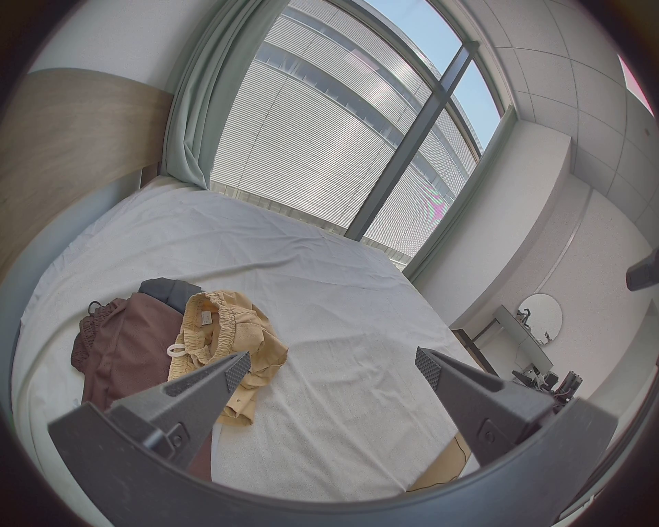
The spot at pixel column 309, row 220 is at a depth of 1451 mm.
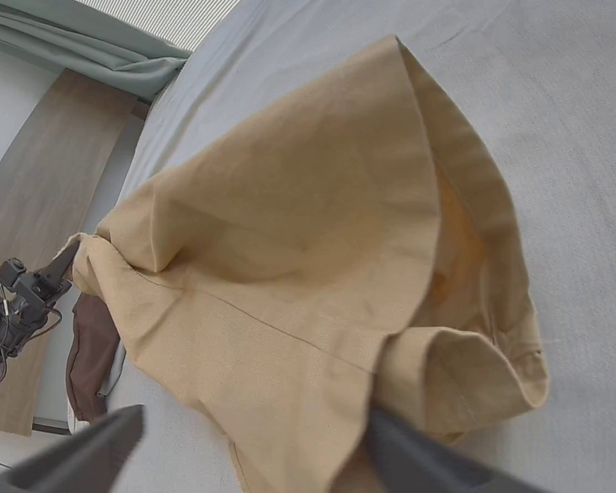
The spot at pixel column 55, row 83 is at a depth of 845 mm.
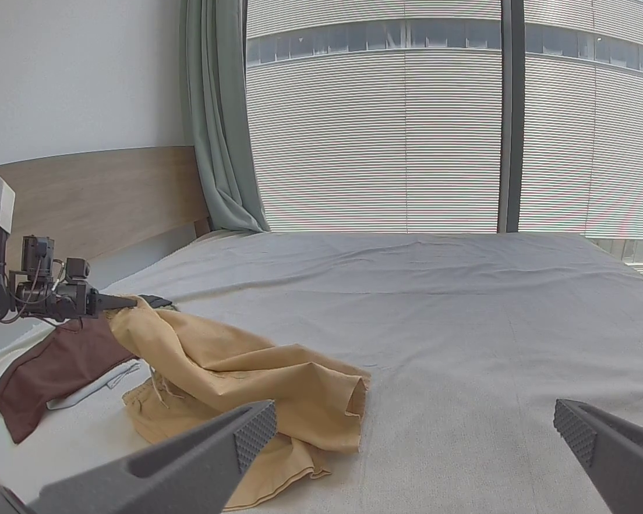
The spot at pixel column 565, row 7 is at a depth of 857 mm.
